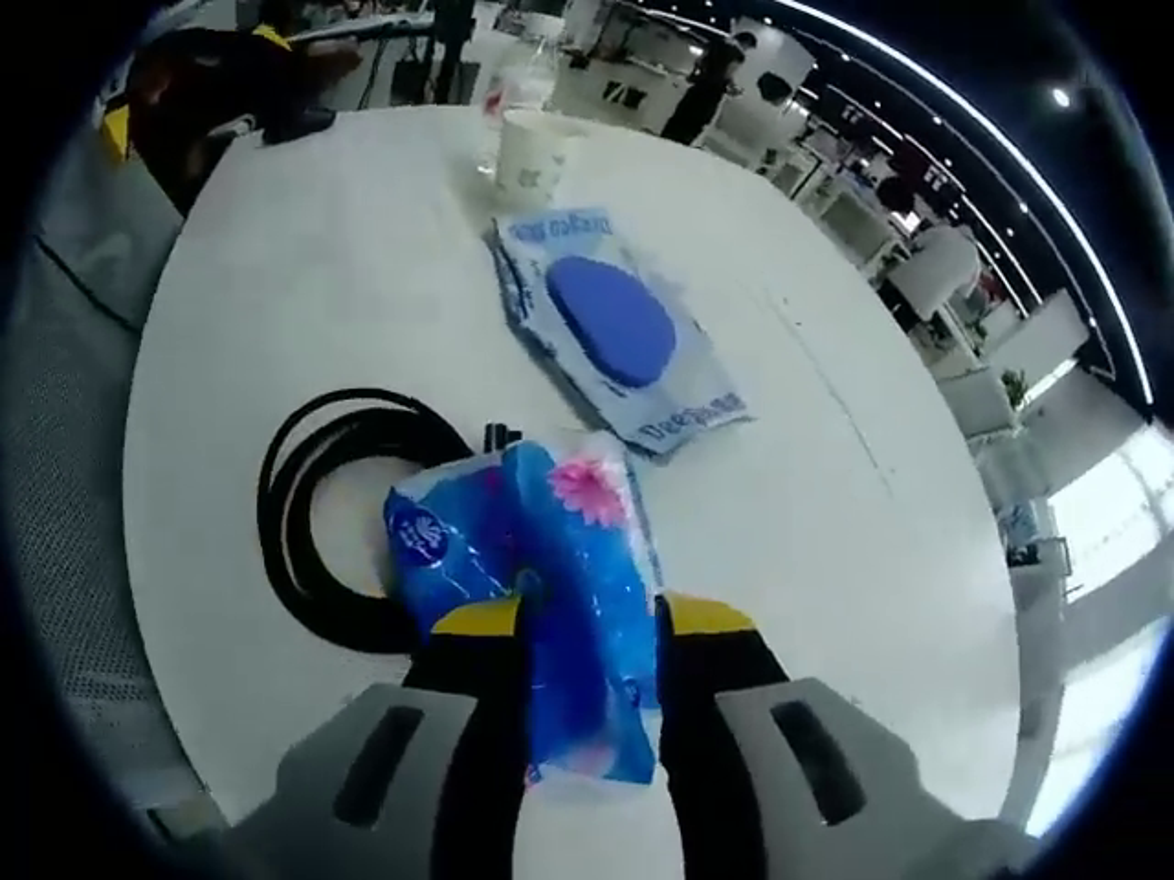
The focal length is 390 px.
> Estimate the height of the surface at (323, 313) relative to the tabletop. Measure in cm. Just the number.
0.0
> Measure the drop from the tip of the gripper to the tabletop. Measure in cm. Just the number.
4.8
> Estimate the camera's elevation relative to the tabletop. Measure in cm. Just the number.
17.3
